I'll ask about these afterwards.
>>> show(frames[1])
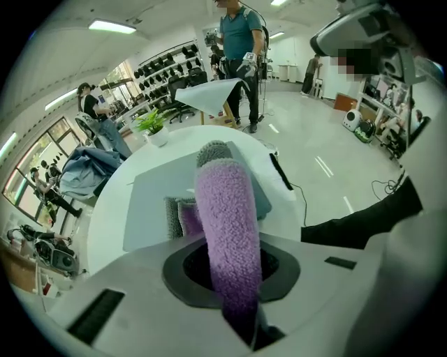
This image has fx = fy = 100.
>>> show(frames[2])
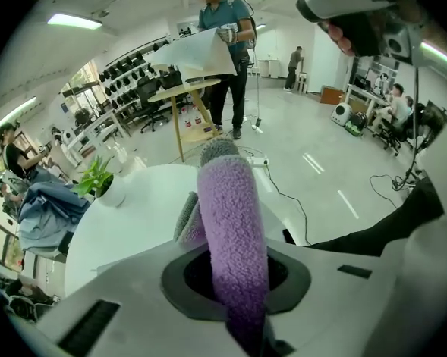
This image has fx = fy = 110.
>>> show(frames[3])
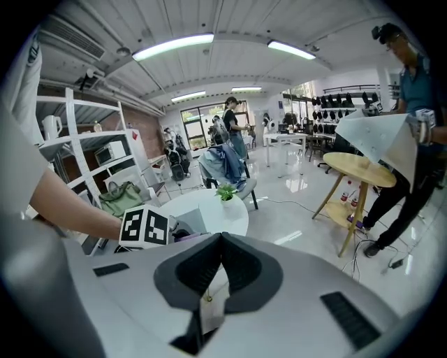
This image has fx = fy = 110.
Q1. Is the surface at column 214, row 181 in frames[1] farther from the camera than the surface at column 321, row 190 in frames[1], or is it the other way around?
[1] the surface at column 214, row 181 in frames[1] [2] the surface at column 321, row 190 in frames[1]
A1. 2

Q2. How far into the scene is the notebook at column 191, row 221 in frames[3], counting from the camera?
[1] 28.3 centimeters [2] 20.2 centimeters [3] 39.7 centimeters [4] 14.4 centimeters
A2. 3

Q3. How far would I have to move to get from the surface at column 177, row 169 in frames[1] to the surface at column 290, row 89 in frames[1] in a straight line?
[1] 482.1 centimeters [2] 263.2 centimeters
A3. 1

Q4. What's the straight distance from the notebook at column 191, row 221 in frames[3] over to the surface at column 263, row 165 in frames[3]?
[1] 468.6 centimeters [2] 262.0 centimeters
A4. 2

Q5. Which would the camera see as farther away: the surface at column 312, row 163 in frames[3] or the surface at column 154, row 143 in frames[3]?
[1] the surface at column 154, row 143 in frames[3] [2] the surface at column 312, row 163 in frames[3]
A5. 1

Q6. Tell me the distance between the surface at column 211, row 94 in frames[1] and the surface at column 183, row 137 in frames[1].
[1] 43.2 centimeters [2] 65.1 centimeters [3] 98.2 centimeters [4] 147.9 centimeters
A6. 2

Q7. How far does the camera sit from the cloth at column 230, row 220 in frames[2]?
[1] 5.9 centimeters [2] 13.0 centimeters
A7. 1

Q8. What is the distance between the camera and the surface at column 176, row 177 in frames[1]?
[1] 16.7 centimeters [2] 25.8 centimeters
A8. 1

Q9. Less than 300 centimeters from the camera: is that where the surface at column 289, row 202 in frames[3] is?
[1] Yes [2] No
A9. 1

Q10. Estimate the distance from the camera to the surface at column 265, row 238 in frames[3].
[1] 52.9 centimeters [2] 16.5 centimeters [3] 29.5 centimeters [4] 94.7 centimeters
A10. 4

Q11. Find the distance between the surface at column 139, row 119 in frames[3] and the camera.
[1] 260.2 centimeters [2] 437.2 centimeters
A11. 1

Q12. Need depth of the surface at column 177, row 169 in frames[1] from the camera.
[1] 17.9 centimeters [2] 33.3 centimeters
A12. 1

